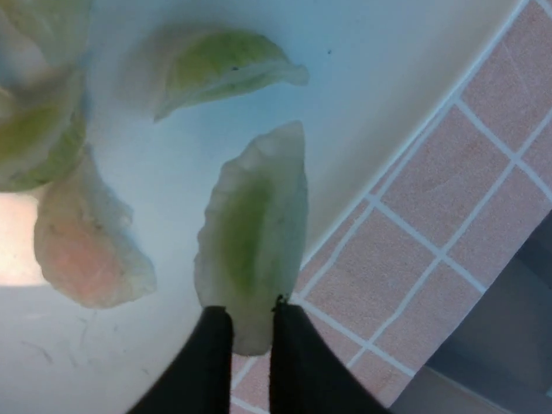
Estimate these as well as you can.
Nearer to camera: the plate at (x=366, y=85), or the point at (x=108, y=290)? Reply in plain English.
Pretty sure it's the point at (x=108, y=290).
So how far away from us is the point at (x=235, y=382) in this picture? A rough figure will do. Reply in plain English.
About 205 mm.
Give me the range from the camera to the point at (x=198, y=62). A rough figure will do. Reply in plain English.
The camera is 146 mm from the point at (x=198, y=62).
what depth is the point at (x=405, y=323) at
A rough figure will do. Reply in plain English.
It's about 229 mm away.
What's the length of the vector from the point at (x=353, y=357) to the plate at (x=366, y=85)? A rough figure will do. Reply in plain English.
I'd say 112 mm.
